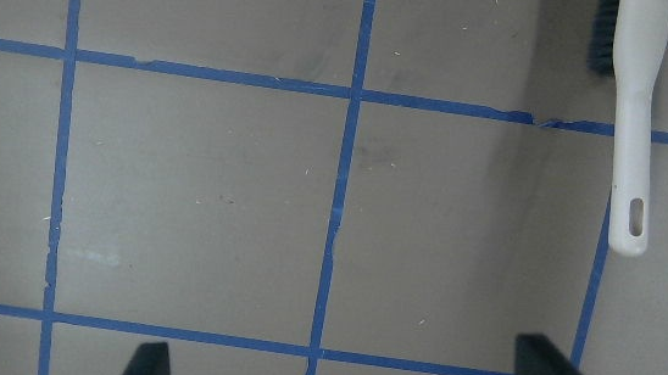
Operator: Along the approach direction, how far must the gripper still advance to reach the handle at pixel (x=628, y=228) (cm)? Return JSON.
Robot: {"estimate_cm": 24.9}
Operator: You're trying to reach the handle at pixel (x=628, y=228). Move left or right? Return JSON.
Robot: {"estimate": "right"}
